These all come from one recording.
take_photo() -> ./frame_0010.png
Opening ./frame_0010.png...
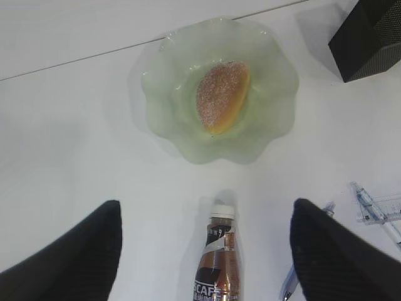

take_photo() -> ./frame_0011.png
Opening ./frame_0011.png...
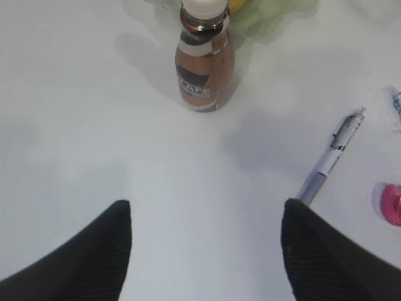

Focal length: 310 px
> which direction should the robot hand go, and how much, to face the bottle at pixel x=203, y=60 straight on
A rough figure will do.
0 centimeters to the left and 4 centimeters up
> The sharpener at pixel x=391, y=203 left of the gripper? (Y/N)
N
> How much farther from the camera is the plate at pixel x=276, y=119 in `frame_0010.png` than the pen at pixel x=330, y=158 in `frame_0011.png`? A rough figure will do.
11 centimeters
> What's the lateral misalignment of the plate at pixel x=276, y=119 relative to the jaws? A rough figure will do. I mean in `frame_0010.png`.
10 centimeters to the right
